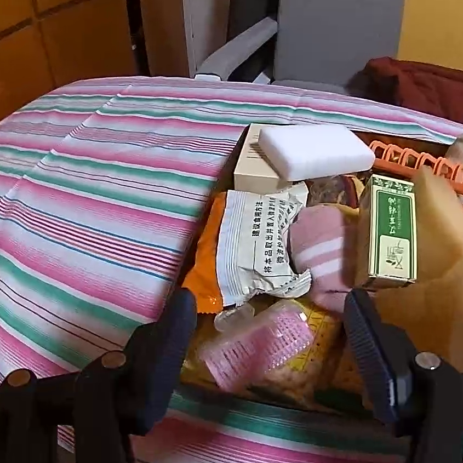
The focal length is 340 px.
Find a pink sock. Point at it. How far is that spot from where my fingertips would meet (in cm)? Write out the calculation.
Where the fingertips would meet: at (268, 291), depth ≈ 13.1 cm
Pink sock: at (324, 233), depth ≈ 22.1 cm
Ahead = object depth - fingertip depth = 22.1 - 13.1 = 9.0 cm
Right of the fingertips ≈ 3.7 cm
Down from the fingertips ≈ -1.5 cm
Straight-line distance = sqrt(ahead^2 + right^2 + down^2) = sqrt(9.0^2 + 3.7^2 + (-1.5)^2) = 9.8 cm
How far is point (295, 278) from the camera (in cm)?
20.6
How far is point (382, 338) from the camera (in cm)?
8.5
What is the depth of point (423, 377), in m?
0.069
